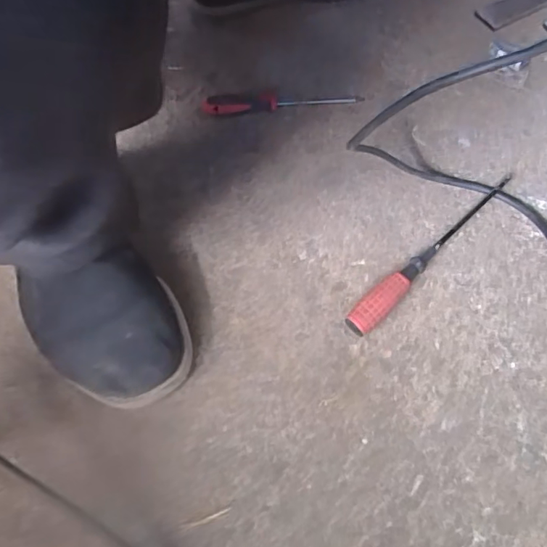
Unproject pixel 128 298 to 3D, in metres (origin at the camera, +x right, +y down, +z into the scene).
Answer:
(-0.112, 0.017, 0.452)

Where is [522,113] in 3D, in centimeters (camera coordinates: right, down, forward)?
(28.3, -18.1, 53.1)

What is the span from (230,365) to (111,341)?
0.10m

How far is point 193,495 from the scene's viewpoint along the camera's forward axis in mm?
439

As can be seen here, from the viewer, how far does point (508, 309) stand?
442 mm

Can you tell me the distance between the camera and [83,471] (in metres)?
0.47

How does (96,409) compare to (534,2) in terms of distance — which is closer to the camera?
(96,409)

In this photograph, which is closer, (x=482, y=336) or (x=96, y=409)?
(x=482, y=336)

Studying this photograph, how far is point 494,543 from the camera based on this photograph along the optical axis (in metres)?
0.38

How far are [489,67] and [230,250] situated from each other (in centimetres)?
30.1

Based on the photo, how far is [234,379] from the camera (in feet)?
1.53

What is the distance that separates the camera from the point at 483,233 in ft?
1.56

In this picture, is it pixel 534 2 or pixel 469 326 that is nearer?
pixel 469 326

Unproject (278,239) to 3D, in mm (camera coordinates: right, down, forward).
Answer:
(7, -36, 514)

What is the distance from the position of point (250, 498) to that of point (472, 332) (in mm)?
221

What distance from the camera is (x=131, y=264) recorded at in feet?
1.53

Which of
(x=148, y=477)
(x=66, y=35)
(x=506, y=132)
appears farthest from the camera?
(x=506, y=132)

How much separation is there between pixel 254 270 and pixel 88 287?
0.453 feet

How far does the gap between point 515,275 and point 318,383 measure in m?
0.20

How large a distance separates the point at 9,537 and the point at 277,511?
199mm

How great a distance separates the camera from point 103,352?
45.0cm

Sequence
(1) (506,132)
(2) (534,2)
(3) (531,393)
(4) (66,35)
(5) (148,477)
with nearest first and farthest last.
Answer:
1. (4) (66,35)
2. (3) (531,393)
3. (5) (148,477)
4. (1) (506,132)
5. (2) (534,2)

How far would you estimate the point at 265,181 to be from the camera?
545 mm
